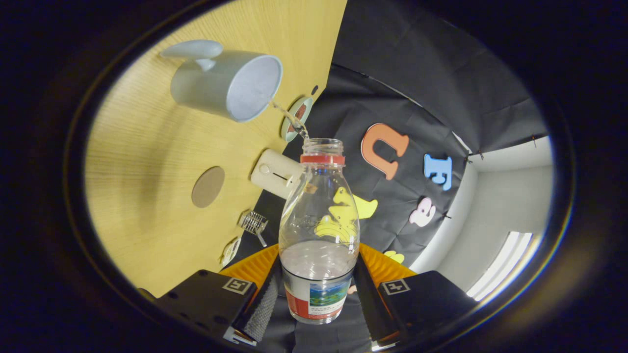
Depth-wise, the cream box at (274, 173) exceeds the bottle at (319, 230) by 377 mm.
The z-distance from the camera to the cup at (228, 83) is 76 mm.
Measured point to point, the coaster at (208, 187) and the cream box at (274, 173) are 226 mm apart.
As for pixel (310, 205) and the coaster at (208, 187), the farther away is the coaster at (208, 187).
